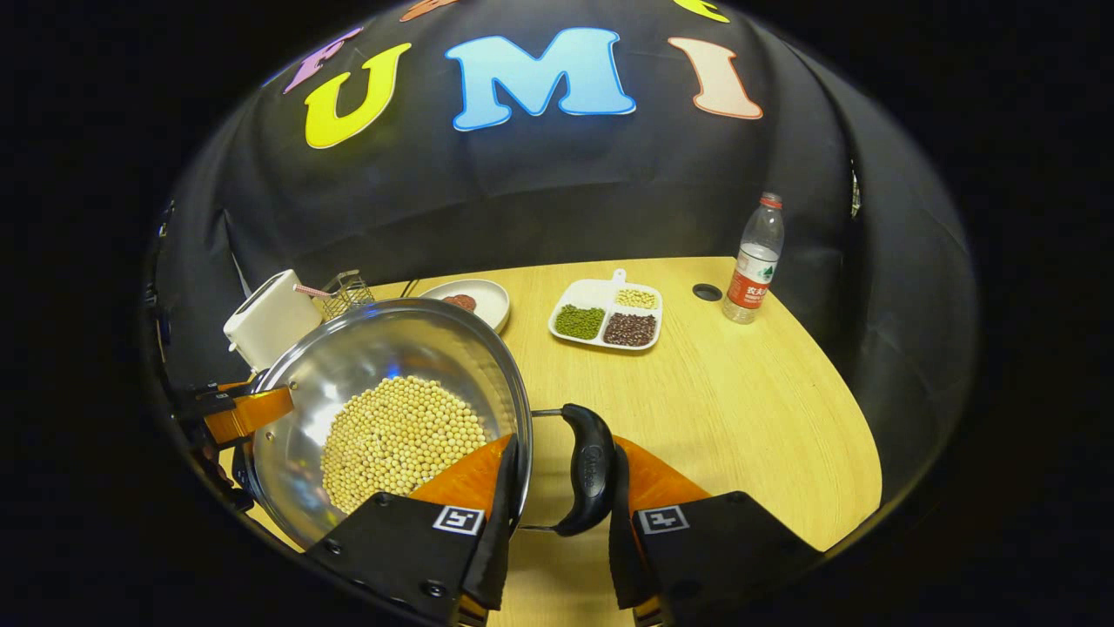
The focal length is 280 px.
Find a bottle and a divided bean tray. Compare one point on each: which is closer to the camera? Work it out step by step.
Bottle: pixel (763, 233), depth ≈ 28.9 cm
Divided bean tray: pixel (593, 293), depth ≈ 46.7 cm
Depths: 28.9 < 46.7
Closer to the camera: bottle
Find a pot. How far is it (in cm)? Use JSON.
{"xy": [423, 338], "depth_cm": 22.0}
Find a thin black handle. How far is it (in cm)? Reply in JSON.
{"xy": [593, 449], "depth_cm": 10.7}
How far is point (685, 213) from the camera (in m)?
0.528
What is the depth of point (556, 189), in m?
0.509
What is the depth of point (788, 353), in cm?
31.2
